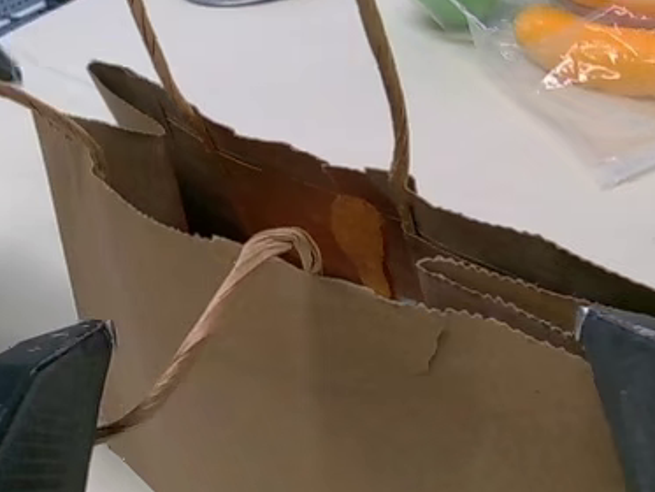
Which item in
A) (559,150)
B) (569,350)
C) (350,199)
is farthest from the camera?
(559,150)

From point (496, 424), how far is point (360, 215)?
5.2 centimetres

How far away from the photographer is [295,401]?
0.529 feet

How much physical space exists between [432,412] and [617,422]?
42 millimetres

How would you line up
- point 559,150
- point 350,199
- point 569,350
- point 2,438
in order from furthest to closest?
1. point 559,150
2. point 350,199
3. point 569,350
4. point 2,438

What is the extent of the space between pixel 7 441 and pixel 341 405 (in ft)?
0.306

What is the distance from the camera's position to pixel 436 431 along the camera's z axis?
0.433 feet

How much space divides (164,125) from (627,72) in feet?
1.043

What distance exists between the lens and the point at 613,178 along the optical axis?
0.377m

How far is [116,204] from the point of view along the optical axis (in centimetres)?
16.8

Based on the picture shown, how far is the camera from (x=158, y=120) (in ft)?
0.684

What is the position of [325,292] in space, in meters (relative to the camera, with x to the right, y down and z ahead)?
(-0.001, 0.009, 0.138)

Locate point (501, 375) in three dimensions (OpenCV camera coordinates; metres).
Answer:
(0.027, 0.020, 0.109)

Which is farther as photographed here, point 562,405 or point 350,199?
point 350,199

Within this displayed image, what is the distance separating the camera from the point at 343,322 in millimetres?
138

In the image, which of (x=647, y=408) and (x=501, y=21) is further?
(x=501, y=21)

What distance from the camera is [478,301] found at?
126 mm

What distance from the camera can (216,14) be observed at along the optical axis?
1.985ft

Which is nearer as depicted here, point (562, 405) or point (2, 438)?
point (2, 438)

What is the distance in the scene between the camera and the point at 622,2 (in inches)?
16.79

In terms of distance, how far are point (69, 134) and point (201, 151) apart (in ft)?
0.121

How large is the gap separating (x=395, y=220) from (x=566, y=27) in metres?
0.353

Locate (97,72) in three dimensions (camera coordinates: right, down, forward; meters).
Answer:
(-0.076, -0.057, 0.224)
